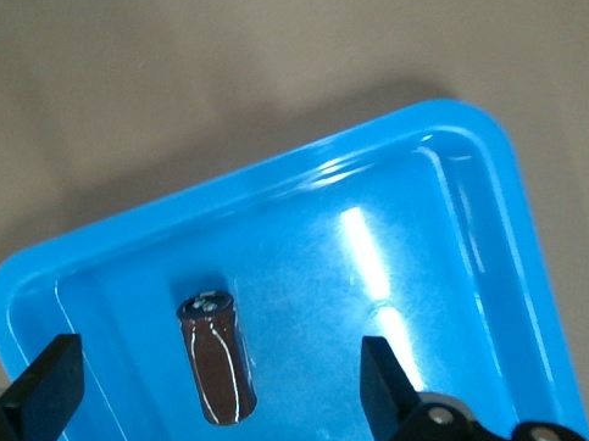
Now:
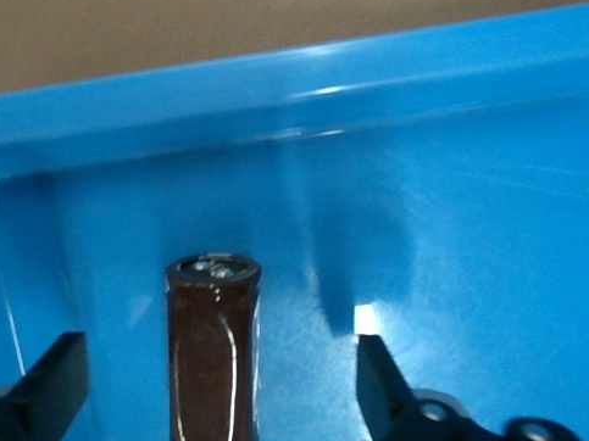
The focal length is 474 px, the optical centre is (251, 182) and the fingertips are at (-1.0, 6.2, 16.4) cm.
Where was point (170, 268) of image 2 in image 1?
[179, 310]
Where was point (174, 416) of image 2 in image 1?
[201, 394]
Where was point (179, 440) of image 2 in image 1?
[207, 408]
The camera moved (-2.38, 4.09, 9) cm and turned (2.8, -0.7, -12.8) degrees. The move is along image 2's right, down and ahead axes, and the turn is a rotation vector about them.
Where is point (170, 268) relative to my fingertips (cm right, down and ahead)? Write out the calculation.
In image 1: (179, 310)
Lens distortion: small
Corrected for the turn = (179, 310) rotated by (-2.8, 0.7, 12.8) degrees = (154, 316)
Disparity in y = 316 - 268 = 48 px
Pixels from centre = 316 - 182 = 134 px
Depth = (focal length * move down - pixels from centre * move ahead) / disparity = (474 * 4.09 - 134 * 9) / 48 = (1938.66 - 1206) / 48 = 732.66 / 48 = 15.3 cm
Right of the camera = (x - centre x) * depth / focal length = (170 - 251) * 15.3 / 474 = -2.6 cm
Down from the camera = (y - centre y) * depth / focal length = (268 - 182) * 15.3 / 474 = 2.8 cm
Offset = (right, down, depth) - fingertips = (-2.6, 2.8, 15.3) - (-1.0, 6.2, 16.4) = (-1.6, -3.4, -1.1) cm
Between the fingers? no
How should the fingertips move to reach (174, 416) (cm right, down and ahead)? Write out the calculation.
In image 1: (201, 394)
Lens distortion: small
Corrected for the turn = (201, 394) rotated by (-2.8, 0.7, 12.8) degrees = (156, 406)
Disparity in x = 156 - 174 = -18 px
Pixels from centre = 156 - 251 = -95 px
Depth = (focal length * move right - pixels from centre * move ahead) / disparity = (474 * (-2.38) - (-95) * 9) / (-18) = (-1128.12 - (-855)) / (-18) = -273.12 / (-18) = 15.2 cm
Right of the camera = (x - centre x) * depth / focal length = (174 - 251) * 15.2 / 474 = -2.5 cm
Down from the camera = (y - centre y) * depth / focal length = (416 - 182) * 15.2 / 474 = 7.5 cm
Offset = (right, down, depth) - fingertips = (-2.5, 7.5, 15.2) - (-1.0, 6.2, 16.4) = (-1.5, 1.3, -1.2) cm
Between the fingers? maybe
